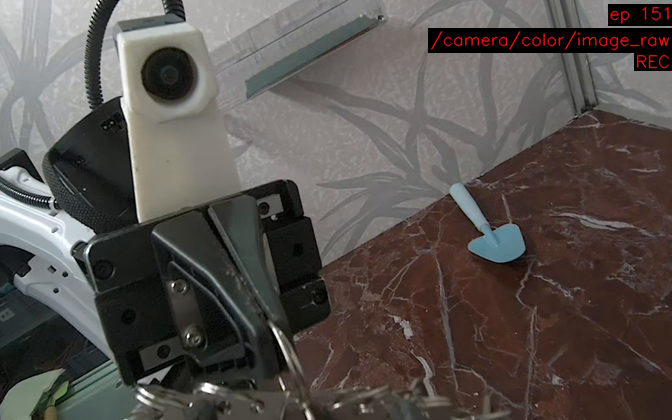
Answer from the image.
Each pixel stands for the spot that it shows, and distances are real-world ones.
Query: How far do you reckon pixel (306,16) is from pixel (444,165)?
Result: The distance is about 397 mm.
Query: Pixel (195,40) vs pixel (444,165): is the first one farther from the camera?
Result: Nope
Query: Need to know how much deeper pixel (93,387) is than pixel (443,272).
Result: Pixel (93,387) sits 181 mm further back.
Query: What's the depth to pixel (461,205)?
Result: Looks like 699 mm.
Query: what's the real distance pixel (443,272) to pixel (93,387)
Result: About 714 mm apart.
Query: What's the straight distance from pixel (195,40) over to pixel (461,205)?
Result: Approximately 604 mm.
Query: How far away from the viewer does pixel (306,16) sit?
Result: About 599 mm.
